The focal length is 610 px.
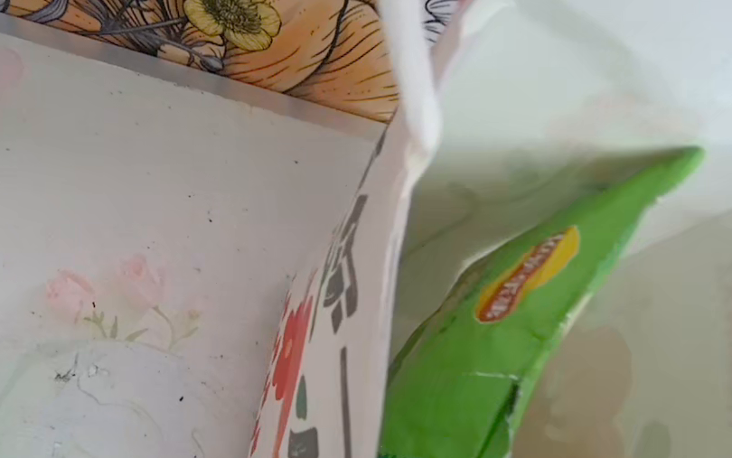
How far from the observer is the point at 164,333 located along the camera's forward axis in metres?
0.327

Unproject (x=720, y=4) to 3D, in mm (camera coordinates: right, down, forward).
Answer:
(61, -35, 113)

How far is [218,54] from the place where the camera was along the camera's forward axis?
41.5 cm

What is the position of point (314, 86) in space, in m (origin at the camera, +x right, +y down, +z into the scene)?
(-0.037, -0.089, 0.432)

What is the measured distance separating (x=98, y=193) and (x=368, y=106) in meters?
0.191

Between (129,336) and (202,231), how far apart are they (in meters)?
0.072

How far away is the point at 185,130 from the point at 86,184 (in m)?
0.067

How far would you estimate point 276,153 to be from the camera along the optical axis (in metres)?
0.397

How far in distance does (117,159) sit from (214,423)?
15.5cm

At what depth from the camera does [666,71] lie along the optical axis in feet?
0.425

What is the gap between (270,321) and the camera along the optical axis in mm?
351

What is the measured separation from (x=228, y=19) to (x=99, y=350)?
201 millimetres

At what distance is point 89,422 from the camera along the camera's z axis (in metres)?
0.296

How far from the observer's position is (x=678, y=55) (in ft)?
0.410

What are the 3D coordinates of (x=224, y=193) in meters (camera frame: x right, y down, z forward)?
(-0.087, -0.018, 0.373)

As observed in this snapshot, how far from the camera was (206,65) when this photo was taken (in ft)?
1.393

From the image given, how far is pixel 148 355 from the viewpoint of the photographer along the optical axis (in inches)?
12.58
